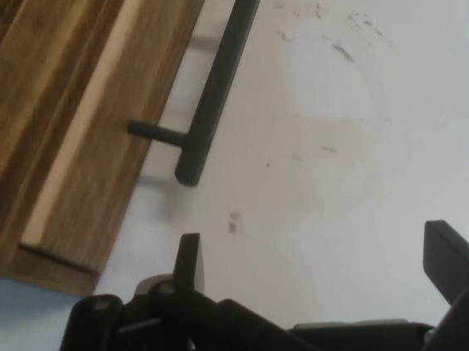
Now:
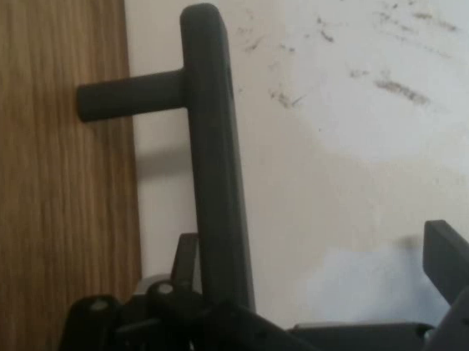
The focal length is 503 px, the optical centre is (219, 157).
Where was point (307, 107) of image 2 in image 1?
[293, 44]
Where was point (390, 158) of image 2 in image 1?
[323, 81]
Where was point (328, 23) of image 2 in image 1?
[321, 9]
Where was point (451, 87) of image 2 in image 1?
[366, 59]
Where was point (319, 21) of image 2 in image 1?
[317, 7]
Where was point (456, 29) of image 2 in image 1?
[381, 34]
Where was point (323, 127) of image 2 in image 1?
[297, 56]
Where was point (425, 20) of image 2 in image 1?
[368, 25]
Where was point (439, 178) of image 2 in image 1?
[342, 97]
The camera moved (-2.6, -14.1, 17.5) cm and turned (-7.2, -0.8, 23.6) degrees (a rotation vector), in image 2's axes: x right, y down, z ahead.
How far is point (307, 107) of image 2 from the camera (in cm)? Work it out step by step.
Same point in image 1: (293, 44)
Lens distortion: small
Without the rotation = (293, 44) rotated by (7.2, 0.8, -23.6) degrees = (236, -46)
Disparity in y = -46 - 107 = -153 px
Pixels from centre = -46 - 157 = -203 px
Depth = (focal length * move down - pixels from centre * move ahead) / disparity = (503 * (-14.1) - (-203) * 17.5) / (-153) = (-7092.3 - (-3552.5)) / (-153) = -3539.8 / (-153) = 23.1 cm
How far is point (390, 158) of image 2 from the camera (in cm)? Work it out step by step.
Same point in image 1: (323, 81)
Lens distortion: small
Without the rotation = (323, 81) rotated by (7.2, 0.8, -23.6) degrees = (280, -22)
Disparity in y = -22 - 158 = -180 px
Pixels from centre = -22 - 157 = -179 px
Depth = (focal length * move down - pixels from centre * move ahead) / disparity = (503 * (-14.1) - (-179) * 17.5) / (-180) = (-7092.3 - (-3132.5)) / (-180) = -3959.8 / (-180) = 22.0 cm
